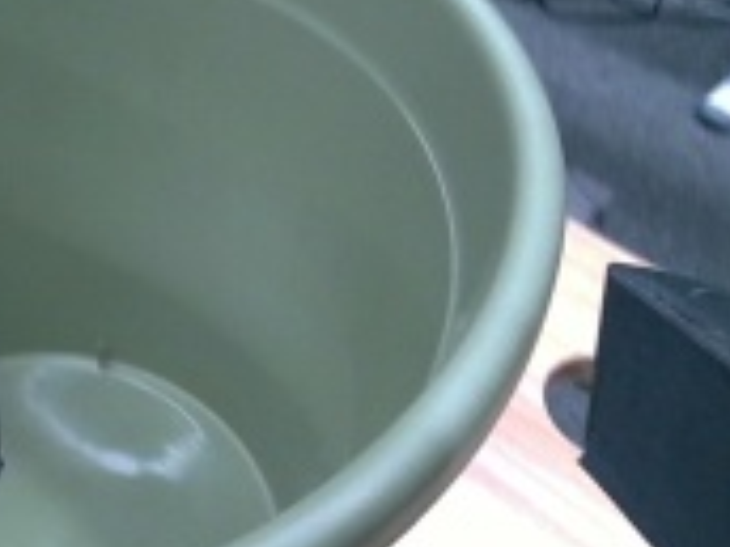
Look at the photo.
### Need depth of the spot at (87, 74) from the camera. Use a full sentence.
Seen from the camera, the spot at (87, 74) lies at a depth of 0.243m.

### Hey, which is nearer the camera, the spot at (609, 36) or the spot at (120, 125)? Use a full sentence.
Of the spot at (120, 125) and the spot at (609, 36), the one nearer the lens is the spot at (120, 125).

### Estimate the distance from the camera to the spot at (6, 286). Tell me briefly.
The spot at (6, 286) is at a depth of 0.259m.

### What's the z-distance of the spot at (621, 341) from the camera? Tell me briefly.
The spot at (621, 341) sits 0.094m from the camera.

